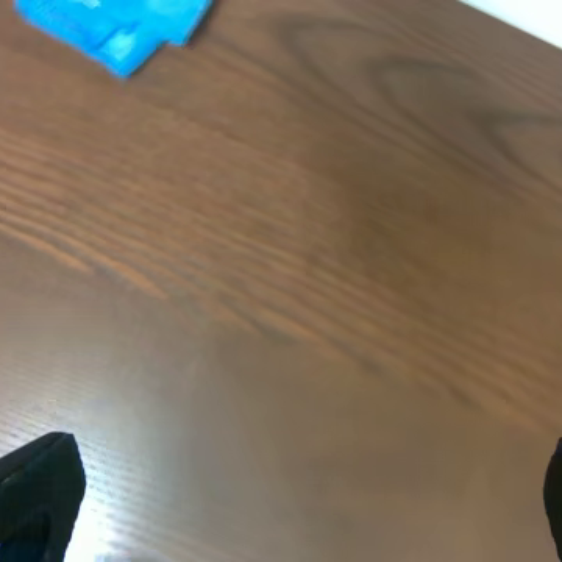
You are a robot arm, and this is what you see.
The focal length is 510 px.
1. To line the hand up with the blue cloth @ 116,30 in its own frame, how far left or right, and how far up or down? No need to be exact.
Left by 15 cm, up by 8 cm
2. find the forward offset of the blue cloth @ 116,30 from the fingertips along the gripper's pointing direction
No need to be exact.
~37 cm
